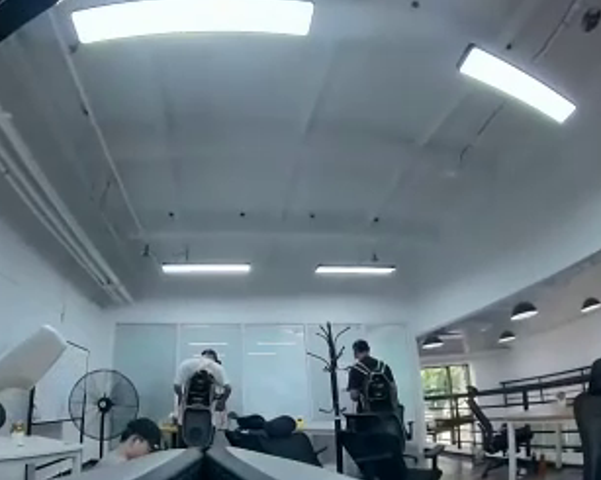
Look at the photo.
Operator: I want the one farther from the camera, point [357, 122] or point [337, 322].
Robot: point [337, 322]
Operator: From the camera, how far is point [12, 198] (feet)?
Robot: 6.8
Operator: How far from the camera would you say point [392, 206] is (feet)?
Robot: 15.1
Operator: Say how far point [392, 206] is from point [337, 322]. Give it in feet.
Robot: 6.8
